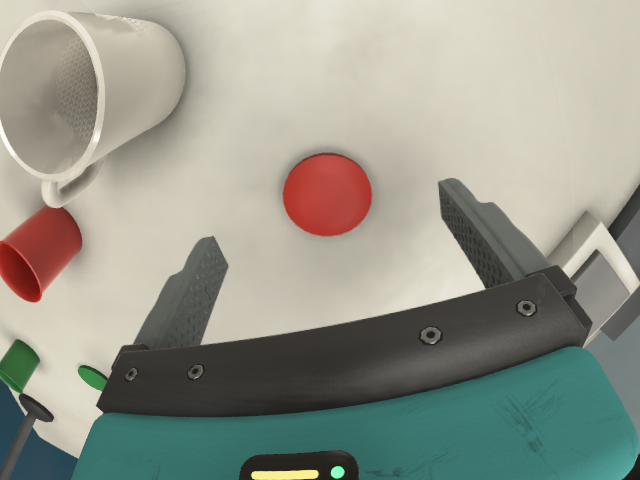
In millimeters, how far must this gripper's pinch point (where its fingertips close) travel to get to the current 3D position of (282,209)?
86

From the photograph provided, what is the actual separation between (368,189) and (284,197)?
58 millimetres

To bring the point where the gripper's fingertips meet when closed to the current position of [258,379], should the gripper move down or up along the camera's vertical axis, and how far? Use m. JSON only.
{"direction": "down", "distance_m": 0.034}

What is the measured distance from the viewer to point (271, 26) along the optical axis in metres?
0.165

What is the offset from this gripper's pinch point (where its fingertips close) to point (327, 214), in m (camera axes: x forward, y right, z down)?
(0.070, 0.002, -0.011)

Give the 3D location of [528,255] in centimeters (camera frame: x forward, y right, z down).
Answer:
(8.2, 6.2, 0.5)

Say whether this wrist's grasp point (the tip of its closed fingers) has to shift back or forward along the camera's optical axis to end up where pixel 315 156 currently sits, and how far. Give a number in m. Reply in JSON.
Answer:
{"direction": "forward", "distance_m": 0.053}

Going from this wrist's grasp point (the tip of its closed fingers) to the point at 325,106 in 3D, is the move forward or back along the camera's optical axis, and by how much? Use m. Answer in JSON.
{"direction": "forward", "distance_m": 0.040}

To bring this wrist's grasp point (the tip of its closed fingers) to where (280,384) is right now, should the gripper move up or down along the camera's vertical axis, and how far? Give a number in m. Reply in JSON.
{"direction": "down", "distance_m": 0.034}

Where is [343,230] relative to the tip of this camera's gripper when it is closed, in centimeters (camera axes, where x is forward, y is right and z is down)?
(8.0, 1.4, 0.0)

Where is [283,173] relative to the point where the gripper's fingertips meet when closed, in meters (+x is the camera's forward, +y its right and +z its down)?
(0.065, -0.028, -0.039)

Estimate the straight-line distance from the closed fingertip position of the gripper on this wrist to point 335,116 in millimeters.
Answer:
85

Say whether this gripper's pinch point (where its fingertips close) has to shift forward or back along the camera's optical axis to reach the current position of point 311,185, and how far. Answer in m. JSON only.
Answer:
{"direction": "forward", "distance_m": 0.059}

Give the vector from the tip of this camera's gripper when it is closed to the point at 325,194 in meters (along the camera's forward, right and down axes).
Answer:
(0.062, 0.001, -0.024)

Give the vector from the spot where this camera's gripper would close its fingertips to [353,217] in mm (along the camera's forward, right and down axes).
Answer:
(72, 20, -9)

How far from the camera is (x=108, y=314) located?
0.299 meters

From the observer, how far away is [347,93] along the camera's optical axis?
0.188 metres

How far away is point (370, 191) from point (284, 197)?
0.194ft

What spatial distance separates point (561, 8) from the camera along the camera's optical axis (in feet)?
0.464

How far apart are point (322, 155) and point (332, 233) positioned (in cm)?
5.9
